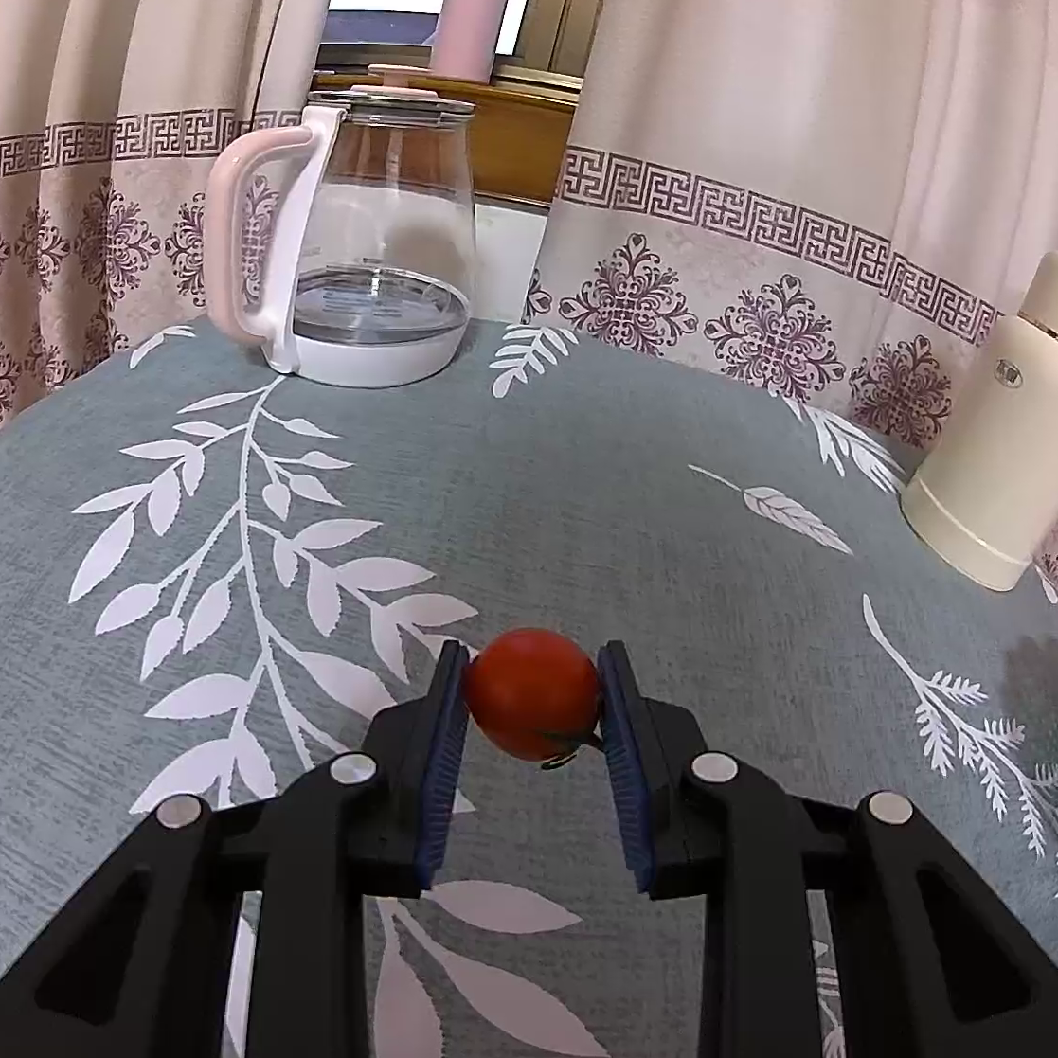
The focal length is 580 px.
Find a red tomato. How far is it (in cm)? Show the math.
Location: (532, 682)
Opposite edges: (488, 646), (579, 737)
Apparent size = √((579 − 488)² + (737 − 646)²) = 129 px
Actual size ≈ 2.5 cm
Depth = focal length × actual size ÷ apparent size = 580 × 2.5 ÷ 129 = 11.2 cm
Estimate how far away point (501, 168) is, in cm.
49.1
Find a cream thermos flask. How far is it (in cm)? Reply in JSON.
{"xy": [1021, 435], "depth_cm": 29.0}
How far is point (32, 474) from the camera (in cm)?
20.7
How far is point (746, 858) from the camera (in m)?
0.059
